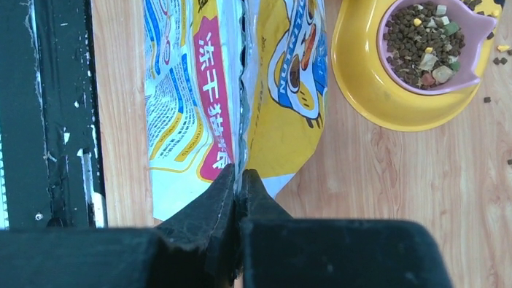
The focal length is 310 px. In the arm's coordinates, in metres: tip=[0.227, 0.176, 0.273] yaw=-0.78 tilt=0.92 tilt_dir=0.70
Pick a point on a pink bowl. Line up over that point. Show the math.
Pink bowl: pixel (476, 25)
Going straight down, the gripper lands at: (230, 157)
Error right in the picture ≈ 0.295 m
Error up in the picture ≈ 0.157 m
Picture right, in the arm's axes = (cos(yaw), sin(yaw)) = (cos(-0.78), sin(-0.78)) = (0.711, -0.703)
Picture up, in the arm's axes = (-sin(yaw), cos(yaw)) = (0.703, 0.711)
Move = error right * picture right + error up * picture up = 0.295 * (0.711, -0.703) + 0.157 * (0.703, 0.711) = (0.320, -0.096) m
New position = tip + move = (0.227, 0.176) + (0.320, -0.096) = (0.547, 0.080) m
Distance to move = sqrt(0.320^2 + (-0.096)^2) = 0.334 m
Already lined up (within 0.02 m)? 0.334 >= 0.02, so no
